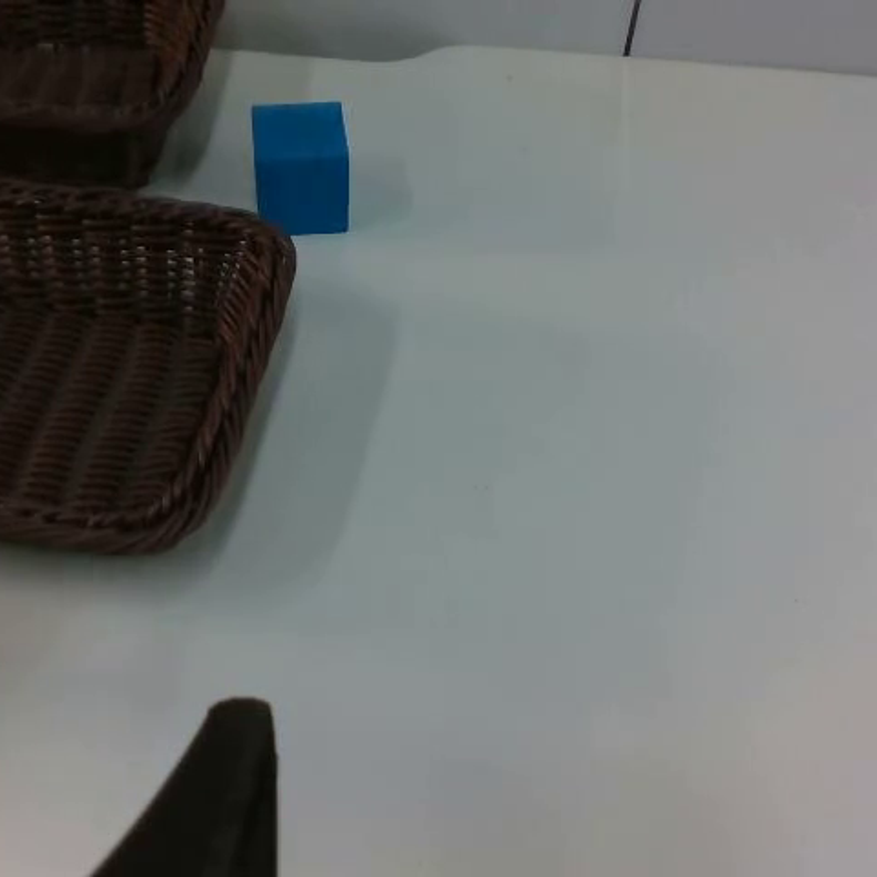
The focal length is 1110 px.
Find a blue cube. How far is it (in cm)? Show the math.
Position in the image: (300, 137)
Opposite edges: (298, 105), (305, 233)
Apparent size = sqrt((305 - 298)^2 + (233 - 105)^2) = 128 px
True size ≈ 6.6 cm
Depth = focal length * true size / apparent size = 1110 * 6.6 / 128 = 57.2 cm
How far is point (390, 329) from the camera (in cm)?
55.8
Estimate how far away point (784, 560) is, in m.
0.47
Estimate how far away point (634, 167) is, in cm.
64.4
